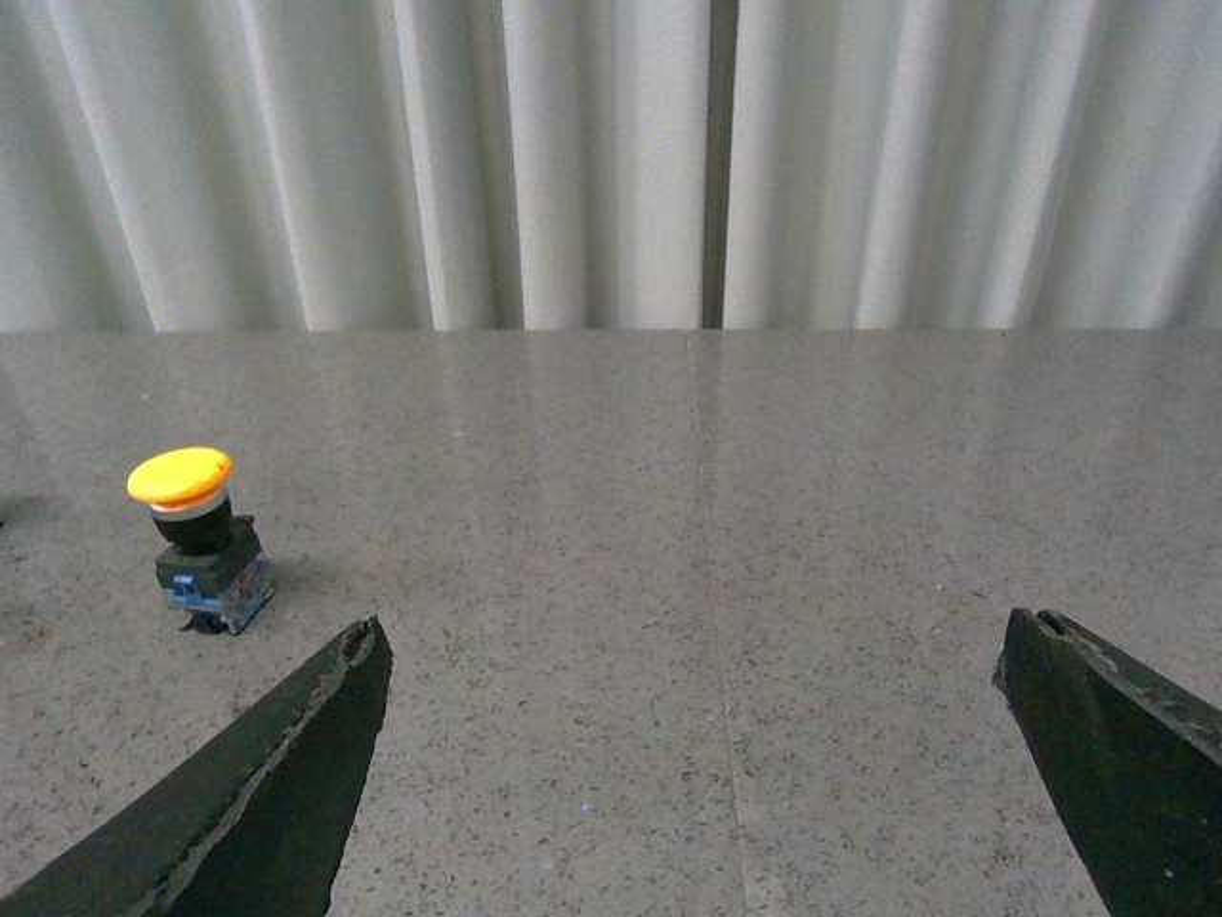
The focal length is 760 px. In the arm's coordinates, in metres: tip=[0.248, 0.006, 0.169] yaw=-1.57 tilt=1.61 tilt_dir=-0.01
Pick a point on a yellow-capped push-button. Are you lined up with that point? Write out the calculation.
Yellow-capped push-button: at (197, 547)
Going straight down, the gripper lands: below the image
Offset right in the image ≈ -0.181 m
Offset up in the image ≈ 0.180 m
Image right, in the arm's axes = (cos(yaw), sin(yaw)) = (cos(-1.57), sin(-1.57)) = (0.001, -1.000)
Image up, in the arm's axes = (-sin(yaw), cos(yaw)) = (1.000, 0.001)
Move = offset right × image right + offset up × image up = -0.181 × (0.001, -1.000) + 0.180 × (1.000, 0.001) = (0.180, 0.181) m
Target = tip + move = (0.248, 0.006) + (0.180, 0.181) = (0.428, 0.187) m
Distance to move = √(0.180² + 0.181²) = 0.255 m
Lined up (within 0.02 m)? 0.255 ≥ 0.02, so no
